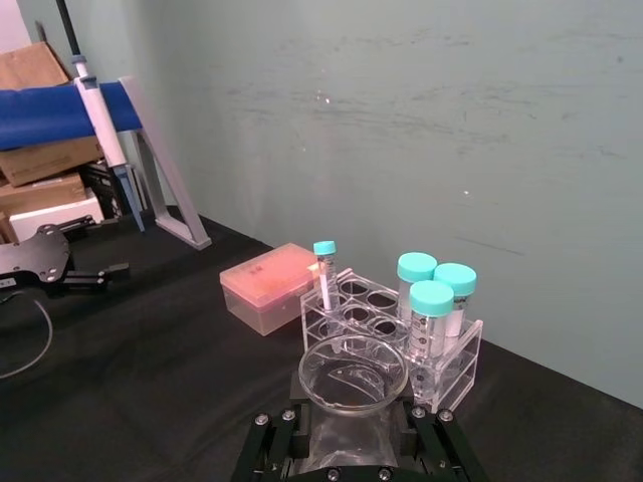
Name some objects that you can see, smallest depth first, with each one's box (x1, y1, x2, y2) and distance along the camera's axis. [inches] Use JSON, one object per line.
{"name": "tube with teal cap", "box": [405, 280, 454, 403], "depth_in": 11.7}
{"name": "tube with teal cap", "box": [434, 263, 477, 352], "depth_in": 12.6}
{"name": "tube with teal cap", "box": [397, 252, 438, 325], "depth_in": 13.4}
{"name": "tube with teal cap", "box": [313, 241, 343, 336], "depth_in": 15.2}
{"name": "pink plastic box", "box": [220, 243, 316, 335], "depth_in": 17.5}
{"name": "blue cylindrical roll", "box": [0, 82, 142, 150], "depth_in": 19.7}
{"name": "cardboard box", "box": [0, 42, 70, 89], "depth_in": 59.2}
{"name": "white box", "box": [10, 189, 104, 242], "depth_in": 61.6}
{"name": "cardboard box", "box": [0, 137, 103, 187], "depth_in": 61.9}
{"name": "cardboard box", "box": [0, 174, 86, 216], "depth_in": 64.3}

